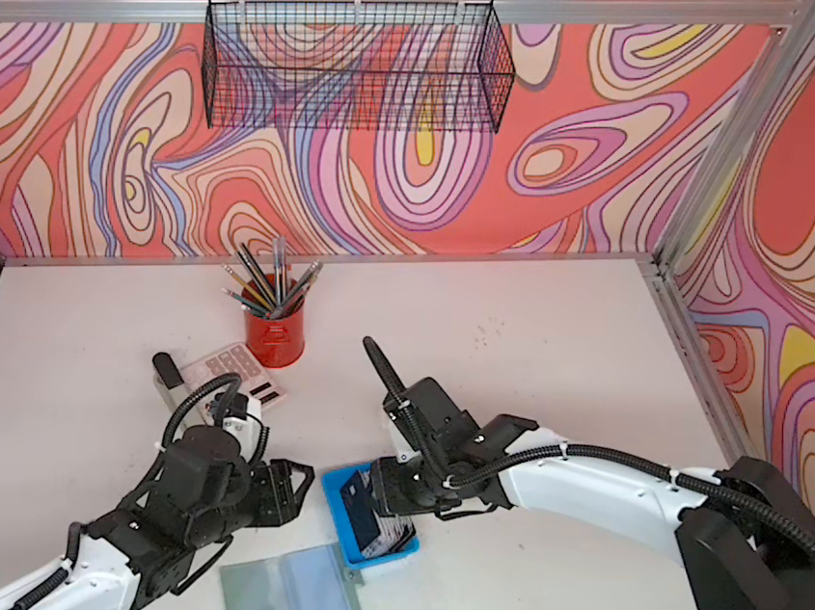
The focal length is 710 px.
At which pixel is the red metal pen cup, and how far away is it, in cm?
(273, 343), 104.4 cm
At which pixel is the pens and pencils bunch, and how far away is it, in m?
(273, 296), 1.064 m
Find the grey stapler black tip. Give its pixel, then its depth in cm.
(161, 361), 103.7 cm
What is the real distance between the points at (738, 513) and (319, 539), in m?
0.510
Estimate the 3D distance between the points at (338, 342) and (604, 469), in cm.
60.3
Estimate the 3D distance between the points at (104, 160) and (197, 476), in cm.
68.1
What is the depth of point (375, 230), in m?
1.247
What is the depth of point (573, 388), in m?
1.065
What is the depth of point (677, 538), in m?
0.474
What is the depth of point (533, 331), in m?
1.153
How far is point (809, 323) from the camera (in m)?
0.931
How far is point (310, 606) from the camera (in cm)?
85.0
